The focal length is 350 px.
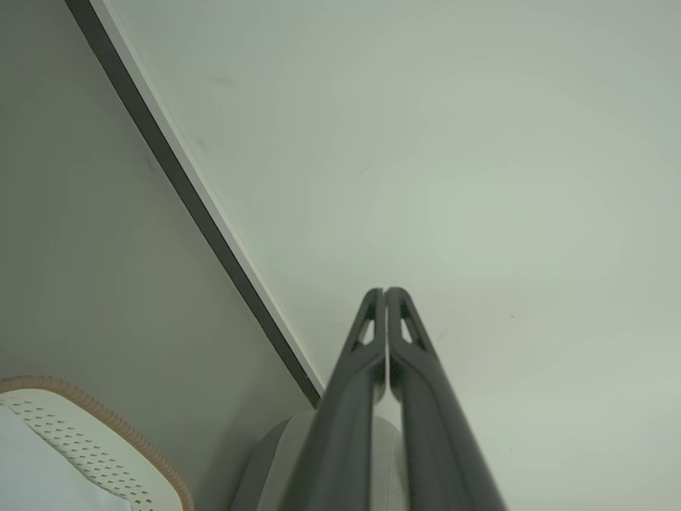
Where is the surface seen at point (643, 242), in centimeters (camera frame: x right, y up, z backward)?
(58.3, 2.7, -59.9)

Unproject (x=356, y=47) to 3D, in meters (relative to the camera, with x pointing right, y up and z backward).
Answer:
(0.025, 0.318, -0.537)

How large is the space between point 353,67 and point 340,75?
0.99 inches

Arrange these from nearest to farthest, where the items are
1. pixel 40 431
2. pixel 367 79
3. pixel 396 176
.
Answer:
pixel 40 431 < pixel 367 79 < pixel 396 176

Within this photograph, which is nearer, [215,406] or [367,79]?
[367,79]

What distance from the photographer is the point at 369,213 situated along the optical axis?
26.64 inches

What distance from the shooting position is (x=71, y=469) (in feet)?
1.226

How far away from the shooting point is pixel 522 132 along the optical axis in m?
0.551

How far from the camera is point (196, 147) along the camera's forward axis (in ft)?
2.212

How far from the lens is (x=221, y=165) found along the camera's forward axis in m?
0.683

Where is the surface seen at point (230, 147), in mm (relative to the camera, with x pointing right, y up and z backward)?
(-199, 196, -661)

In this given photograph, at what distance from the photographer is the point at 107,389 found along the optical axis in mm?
516

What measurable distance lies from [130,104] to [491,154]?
0.637m

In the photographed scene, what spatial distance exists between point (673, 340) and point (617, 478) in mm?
637

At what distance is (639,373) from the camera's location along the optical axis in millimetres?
756

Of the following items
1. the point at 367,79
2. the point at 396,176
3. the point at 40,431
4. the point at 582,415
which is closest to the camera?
the point at 40,431

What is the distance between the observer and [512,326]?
29.67 inches

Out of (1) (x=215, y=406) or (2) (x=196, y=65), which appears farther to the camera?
(1) (x=215, y=406)

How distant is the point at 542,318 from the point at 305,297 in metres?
0.543

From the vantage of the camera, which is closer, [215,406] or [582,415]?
[215,406]

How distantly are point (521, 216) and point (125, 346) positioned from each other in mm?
708

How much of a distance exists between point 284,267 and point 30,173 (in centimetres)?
43.3

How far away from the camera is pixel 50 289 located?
1.577 ft
